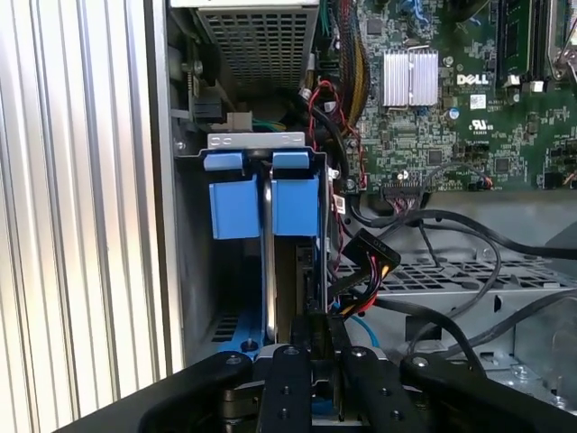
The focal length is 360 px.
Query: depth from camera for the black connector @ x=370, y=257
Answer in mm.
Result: 172 mm
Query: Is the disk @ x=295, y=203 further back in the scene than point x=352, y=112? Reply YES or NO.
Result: NO
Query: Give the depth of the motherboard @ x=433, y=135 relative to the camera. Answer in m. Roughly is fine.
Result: 0.30 m
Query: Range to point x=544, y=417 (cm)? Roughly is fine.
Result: 7 cm
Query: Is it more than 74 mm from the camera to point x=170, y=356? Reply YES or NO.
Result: YES
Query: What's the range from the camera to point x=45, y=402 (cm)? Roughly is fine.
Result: 33 cm
